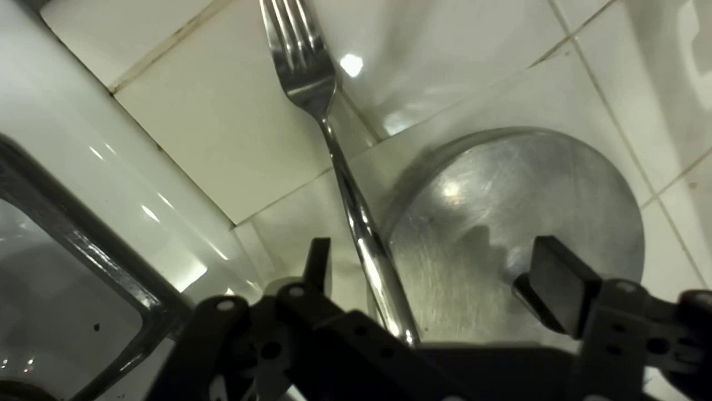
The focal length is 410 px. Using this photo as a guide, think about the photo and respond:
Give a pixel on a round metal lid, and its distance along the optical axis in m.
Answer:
(518,195), 0.200 m

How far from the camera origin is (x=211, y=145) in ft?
0.614

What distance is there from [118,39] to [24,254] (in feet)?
0.357

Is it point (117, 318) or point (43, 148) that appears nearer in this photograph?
point (43, 148)

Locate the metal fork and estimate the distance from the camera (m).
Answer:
(361,216), 0.187 m

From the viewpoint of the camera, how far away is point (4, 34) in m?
0.158

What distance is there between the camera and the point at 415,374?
0.077 meters

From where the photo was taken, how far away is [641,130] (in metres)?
0.232

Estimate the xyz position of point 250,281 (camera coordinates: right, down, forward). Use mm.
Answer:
(-55, 40, 207)

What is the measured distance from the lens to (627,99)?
0.740ft

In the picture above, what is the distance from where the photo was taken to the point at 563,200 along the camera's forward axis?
204 millimetres

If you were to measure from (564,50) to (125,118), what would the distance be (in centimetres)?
21.5

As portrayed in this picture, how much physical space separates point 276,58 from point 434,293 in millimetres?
133

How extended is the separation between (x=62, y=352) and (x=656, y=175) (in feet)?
1.130

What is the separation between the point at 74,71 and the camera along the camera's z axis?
16.8 cm

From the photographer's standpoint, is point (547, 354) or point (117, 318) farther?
point (117, 318)

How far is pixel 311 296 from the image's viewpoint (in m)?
0.115

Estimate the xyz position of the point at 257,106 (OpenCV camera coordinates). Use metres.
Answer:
(-0.047, -0.044, 0.187)

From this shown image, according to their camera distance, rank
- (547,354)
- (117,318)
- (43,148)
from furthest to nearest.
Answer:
(117,318), (43,148), (547,354)
